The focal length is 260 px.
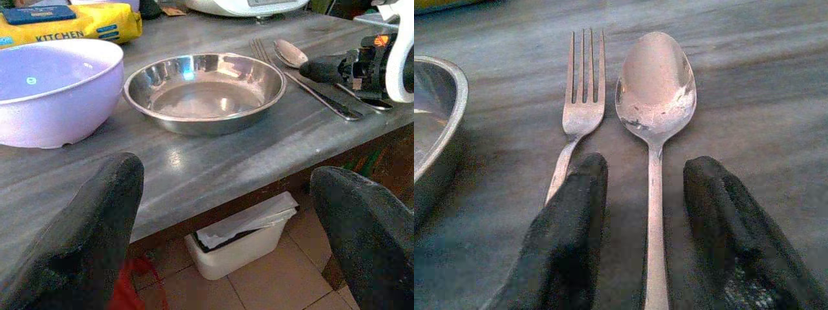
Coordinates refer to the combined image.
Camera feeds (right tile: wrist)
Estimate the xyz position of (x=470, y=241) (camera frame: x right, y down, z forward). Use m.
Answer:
(-0.055, 0.033, 0.096)

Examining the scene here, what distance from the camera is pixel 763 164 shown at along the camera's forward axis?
103 mm

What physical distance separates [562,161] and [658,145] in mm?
42

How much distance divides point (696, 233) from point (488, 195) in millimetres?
83

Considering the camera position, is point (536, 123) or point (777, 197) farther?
point (536, 123)

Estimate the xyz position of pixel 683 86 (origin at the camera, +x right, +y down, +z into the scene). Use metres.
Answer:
(0.032, -0.033, 0.132)

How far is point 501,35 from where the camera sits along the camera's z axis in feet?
0.71

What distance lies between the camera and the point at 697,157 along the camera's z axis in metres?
0.11

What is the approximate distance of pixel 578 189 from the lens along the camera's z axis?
0.251ft

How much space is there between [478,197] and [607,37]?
0.454 feet

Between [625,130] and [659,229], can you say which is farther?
[625,130]

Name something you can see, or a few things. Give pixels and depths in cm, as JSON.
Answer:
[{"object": "fork", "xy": [579, 102], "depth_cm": 13.8}]

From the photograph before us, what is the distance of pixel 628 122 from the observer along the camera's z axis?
128 mm

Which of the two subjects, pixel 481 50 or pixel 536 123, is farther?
pixel 481 50

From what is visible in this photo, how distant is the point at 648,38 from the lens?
13.5 cm

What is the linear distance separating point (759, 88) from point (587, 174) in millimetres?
102

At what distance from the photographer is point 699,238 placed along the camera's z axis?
83 millimetres

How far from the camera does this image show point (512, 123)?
13.7cm
